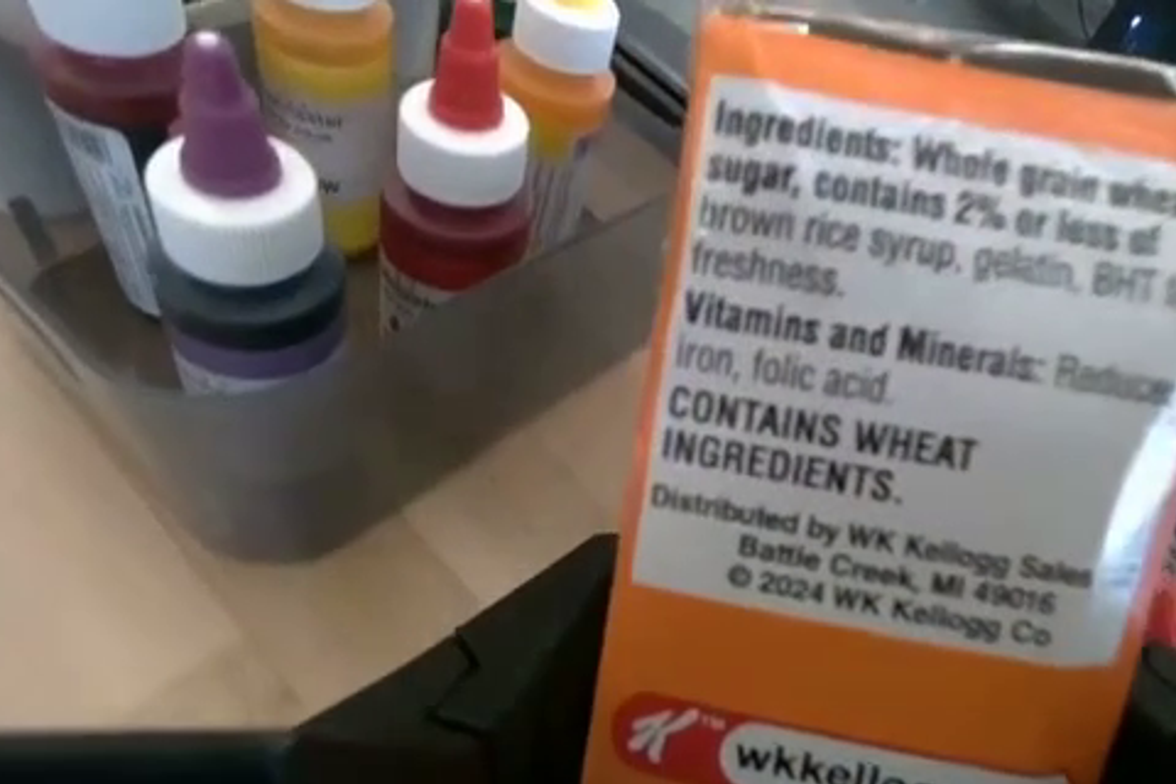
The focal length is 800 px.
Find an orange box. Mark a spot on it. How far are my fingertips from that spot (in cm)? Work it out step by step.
Where the fingertips would meet: pixel (782, 573), depth ~ 10.9 cm
Orange box: pixel (964, 233), depth ~ 5.9 cm
Forward = object depth - fingertip depth = 5.9 - 10.9 = -5.0 cm
Right of the fingertips ~ 0.9 cm
Down from the fingertips ~ -3.4 cm
Total distance = sqrt(forward**2 + right**2 + down**2) = sqrt((-5.0)**2 + 0.9**2 + (-3.4)**2) = 6.1 cm
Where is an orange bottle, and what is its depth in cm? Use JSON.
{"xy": [559, 84], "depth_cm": 21.6}
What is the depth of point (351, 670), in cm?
19.3
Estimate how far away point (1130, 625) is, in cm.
6.2
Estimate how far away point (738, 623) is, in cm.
6.5
